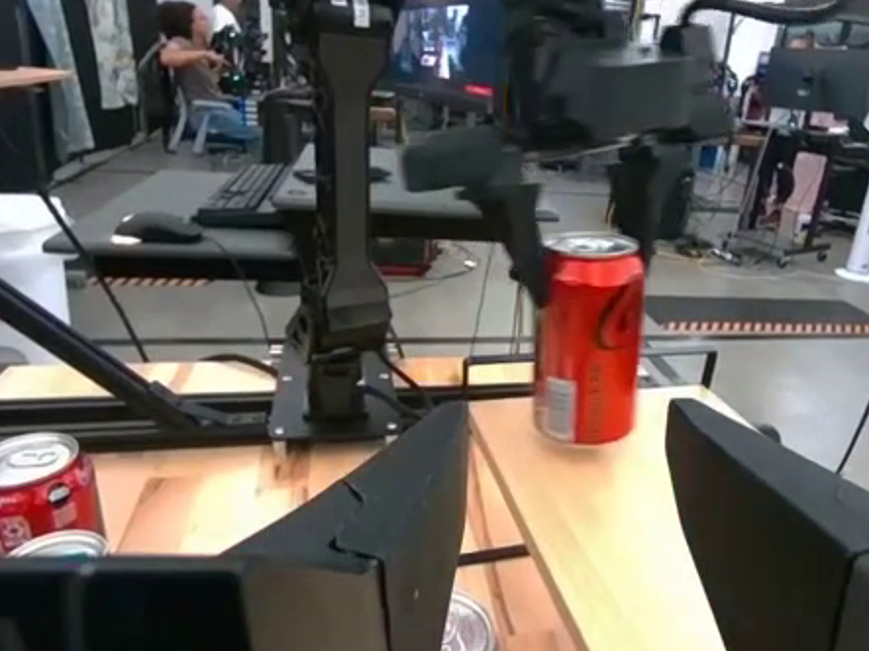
For the TCP to reach the red can located at (30, 493), what translation is needed in the TCP frame? Tell me briefly. Approximately 29.0 cm to the left, 16.9 cm down and 20.7 cm forward.
